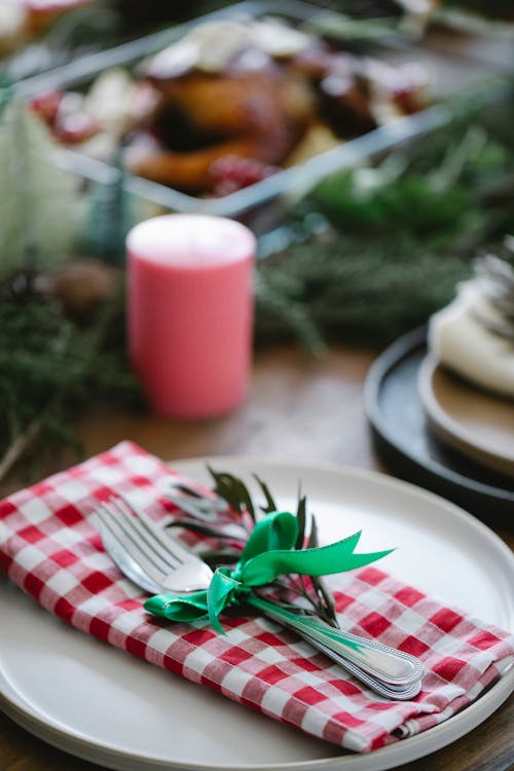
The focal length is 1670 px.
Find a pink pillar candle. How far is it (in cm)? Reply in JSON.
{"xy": [190, 313], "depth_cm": 105.2}
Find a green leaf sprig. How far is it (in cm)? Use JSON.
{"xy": [236, 528], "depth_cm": 87.9}
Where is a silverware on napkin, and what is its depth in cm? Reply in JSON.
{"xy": [194, 575], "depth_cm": 82.0}
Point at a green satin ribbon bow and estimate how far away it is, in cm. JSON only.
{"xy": [261, 571], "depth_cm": 81.1}
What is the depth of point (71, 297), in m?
1.119
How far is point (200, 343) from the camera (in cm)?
106.6
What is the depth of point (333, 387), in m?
1.135
